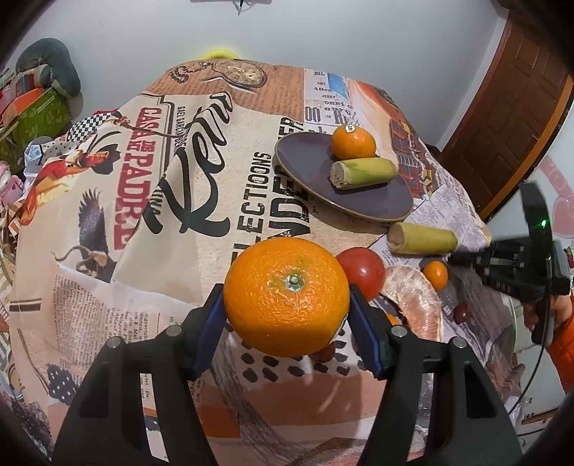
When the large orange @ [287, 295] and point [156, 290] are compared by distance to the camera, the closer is the large orange @ [287, 295].
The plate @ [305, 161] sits 27.2 cm from the camera.
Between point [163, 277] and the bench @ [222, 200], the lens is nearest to point [163, 277].
